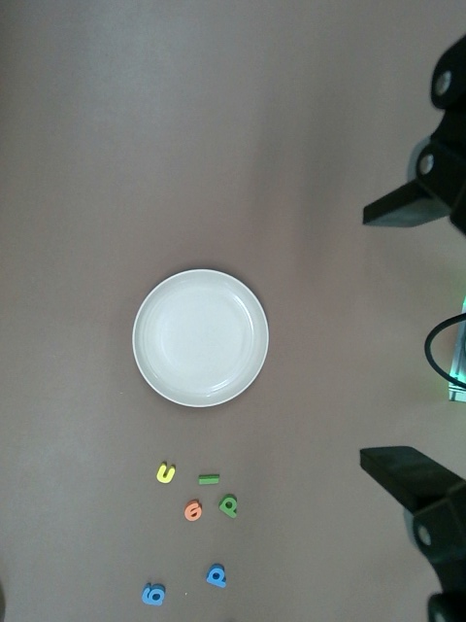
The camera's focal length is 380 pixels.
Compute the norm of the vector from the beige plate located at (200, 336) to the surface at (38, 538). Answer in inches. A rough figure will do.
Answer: 14 inches
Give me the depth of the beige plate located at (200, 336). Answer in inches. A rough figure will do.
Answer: 22 inches
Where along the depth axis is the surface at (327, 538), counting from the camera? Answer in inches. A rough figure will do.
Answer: 25 inches
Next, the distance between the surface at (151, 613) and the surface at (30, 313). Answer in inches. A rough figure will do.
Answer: 19 inches
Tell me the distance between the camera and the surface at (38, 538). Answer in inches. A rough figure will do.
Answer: 21 inches
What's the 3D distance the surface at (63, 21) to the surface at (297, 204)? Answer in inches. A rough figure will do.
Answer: 16 inches
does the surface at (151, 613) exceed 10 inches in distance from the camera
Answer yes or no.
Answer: yes
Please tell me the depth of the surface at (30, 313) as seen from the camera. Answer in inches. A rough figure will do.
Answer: 20 inches
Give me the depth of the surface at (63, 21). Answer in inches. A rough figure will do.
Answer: 20 inches
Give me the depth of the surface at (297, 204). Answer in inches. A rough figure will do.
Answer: 23 inches
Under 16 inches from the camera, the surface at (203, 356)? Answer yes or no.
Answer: no
